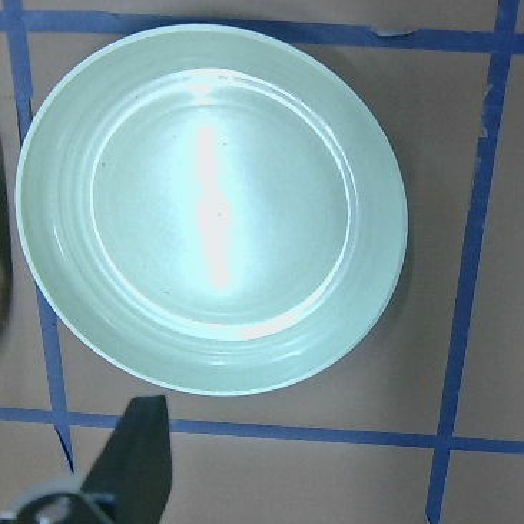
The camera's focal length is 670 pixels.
Q1. Do you know how wide the plate at column 212, row 209 is? In inches, please.
A1. 7.7

Q2. distance from camera to the plate at column 212, row 209? In inches, please.
A2. 13.9

